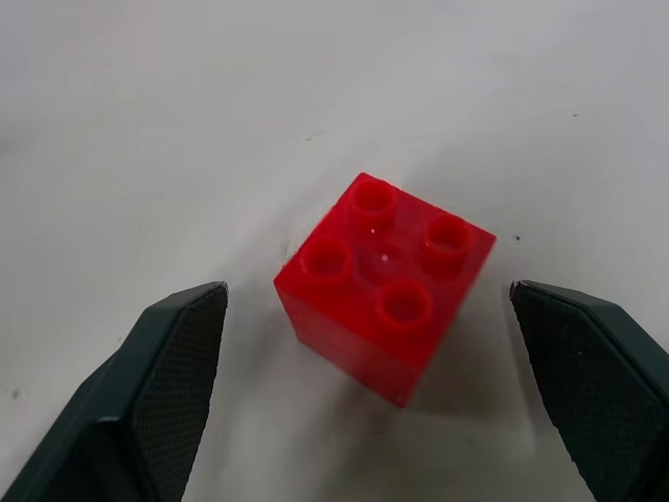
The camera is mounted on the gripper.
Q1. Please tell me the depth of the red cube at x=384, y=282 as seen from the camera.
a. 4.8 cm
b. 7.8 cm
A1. b

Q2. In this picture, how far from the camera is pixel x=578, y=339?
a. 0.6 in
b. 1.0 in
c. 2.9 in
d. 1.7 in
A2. c

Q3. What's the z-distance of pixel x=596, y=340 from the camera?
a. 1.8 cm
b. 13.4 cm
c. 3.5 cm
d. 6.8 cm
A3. d

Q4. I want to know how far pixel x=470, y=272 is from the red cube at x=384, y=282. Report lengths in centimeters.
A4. 1.7 cm

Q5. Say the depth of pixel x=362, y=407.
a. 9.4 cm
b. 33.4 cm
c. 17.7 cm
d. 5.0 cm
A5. a

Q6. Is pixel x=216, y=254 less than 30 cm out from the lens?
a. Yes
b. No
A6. a

